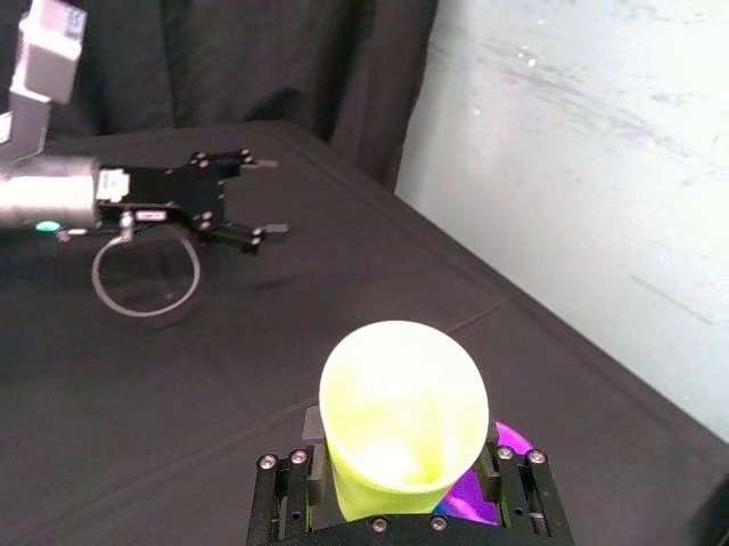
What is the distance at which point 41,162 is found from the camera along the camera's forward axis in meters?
0.333

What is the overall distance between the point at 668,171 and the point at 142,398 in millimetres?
689

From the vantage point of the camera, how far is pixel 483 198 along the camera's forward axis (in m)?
0.893

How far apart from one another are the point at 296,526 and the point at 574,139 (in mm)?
735

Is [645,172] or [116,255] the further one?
[645,172]

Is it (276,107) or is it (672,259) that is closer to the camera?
(672,259)

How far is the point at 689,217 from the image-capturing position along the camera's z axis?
60.3 cm

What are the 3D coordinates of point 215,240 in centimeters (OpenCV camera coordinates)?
(-13.0, -3.4, 38.2)

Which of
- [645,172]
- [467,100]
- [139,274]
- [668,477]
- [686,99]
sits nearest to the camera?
[668,477]

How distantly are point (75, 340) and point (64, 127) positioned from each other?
492 mm

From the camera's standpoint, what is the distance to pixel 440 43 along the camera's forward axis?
876 millimetres

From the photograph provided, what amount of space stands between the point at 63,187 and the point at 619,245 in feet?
2.348

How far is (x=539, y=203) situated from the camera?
2.598ft

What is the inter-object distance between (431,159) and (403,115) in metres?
0.172

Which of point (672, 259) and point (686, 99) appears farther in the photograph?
point (672, 259)

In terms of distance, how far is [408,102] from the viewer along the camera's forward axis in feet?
2.700

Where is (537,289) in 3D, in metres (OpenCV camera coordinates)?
(0.317, 0.018, 0.844)

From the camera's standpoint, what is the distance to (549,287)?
818 mm

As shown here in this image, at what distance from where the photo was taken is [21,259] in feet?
1.519

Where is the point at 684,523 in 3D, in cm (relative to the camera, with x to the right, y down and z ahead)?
(23.9, 18.5, 33.7)

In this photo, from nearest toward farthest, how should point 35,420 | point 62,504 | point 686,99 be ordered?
point 62,504
point 35,420
point 686,99

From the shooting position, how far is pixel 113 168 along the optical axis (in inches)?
14.42

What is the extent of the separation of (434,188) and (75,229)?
763 mm
